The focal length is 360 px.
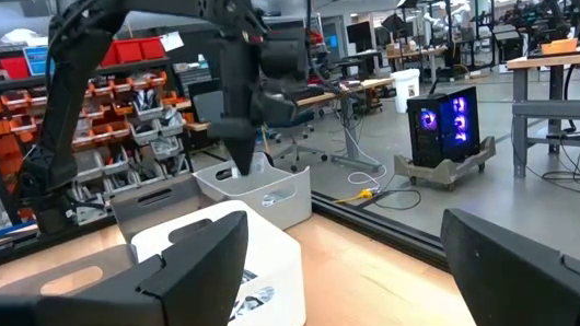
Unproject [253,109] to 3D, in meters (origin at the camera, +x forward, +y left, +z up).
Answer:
(0.529, 0.054, 0.079)

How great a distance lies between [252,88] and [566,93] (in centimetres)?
283.8

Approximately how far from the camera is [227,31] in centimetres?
51.2

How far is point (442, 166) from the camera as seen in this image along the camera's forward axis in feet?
7.778

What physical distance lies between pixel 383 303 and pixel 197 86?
7.418 feet

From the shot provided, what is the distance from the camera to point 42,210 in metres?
0.658

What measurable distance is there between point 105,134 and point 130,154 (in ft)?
0.608

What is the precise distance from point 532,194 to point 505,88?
2829mm

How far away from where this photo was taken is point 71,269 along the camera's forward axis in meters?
0.494

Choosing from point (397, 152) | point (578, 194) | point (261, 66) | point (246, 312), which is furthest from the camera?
point (397, 152)

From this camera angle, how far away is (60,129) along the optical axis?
61.1 cm

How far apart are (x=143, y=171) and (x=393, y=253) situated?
2066 mm

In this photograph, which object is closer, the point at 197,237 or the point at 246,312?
the point at 197,237

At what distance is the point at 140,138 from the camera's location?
2.150 m

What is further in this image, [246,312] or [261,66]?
[261,66]

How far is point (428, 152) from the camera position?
98.50 inches

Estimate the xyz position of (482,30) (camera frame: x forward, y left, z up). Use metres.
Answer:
(4.295, -2.431, 1.682)

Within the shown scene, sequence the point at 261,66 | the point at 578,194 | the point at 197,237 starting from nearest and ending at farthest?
the point at 197,237 → the point at 261,66 → the point at 578,194

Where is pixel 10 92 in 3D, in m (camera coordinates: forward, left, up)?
(1.947, 1.486, 0.376)

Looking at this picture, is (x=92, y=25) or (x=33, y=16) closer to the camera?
(x=92, y=25)

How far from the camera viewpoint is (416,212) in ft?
7.040

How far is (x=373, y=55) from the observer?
13.382ft

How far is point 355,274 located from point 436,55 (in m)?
4.684
